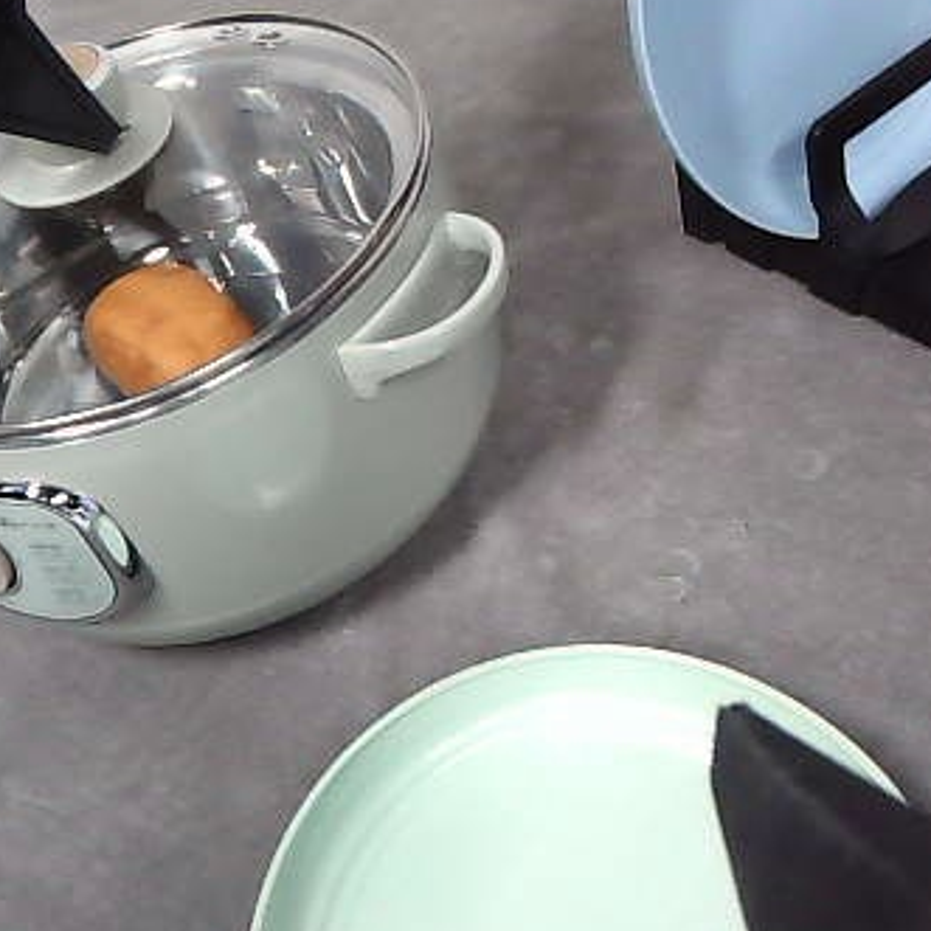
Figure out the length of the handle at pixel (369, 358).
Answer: 2.8 inches.
